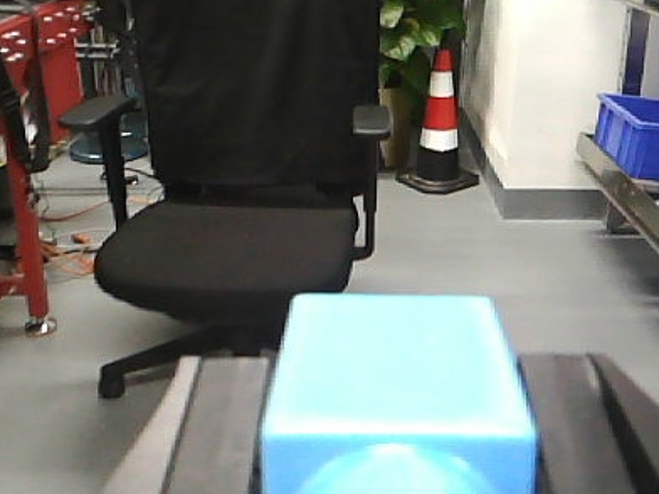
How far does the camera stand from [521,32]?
8.393 feet

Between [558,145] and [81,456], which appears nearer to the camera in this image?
[81,456]

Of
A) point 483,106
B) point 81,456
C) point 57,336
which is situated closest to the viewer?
point 81,456

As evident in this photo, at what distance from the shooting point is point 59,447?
1.80 m

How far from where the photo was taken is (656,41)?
252.2 centimetres

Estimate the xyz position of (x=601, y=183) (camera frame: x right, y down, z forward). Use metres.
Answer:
(0.782, -0.181, 2.352)

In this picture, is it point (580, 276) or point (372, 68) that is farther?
point (580, 276)

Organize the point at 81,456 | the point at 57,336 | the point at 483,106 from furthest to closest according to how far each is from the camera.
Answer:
the point at 483,106
the point at 57,336
the point at 81,456

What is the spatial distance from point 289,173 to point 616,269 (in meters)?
1.11

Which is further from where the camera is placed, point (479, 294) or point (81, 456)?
point (479, 294)

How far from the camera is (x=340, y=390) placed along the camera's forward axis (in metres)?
0.09

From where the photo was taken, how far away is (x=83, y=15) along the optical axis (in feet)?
7.69

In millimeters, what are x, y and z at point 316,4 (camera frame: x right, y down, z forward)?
(-29, -545, 1843)

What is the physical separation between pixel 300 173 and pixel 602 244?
1.18 metres

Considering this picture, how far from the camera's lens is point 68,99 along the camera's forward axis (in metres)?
2.25

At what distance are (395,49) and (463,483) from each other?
2.84 m

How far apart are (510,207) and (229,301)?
148.6 cm

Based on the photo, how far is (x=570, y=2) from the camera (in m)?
2.50

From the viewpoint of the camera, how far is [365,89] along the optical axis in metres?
1.90

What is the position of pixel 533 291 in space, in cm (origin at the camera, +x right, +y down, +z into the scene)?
(58.1, 12.8, 235.4)

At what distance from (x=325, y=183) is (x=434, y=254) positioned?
0.74 meters

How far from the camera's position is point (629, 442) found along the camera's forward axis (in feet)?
0.29

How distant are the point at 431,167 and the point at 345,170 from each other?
47.68 inches
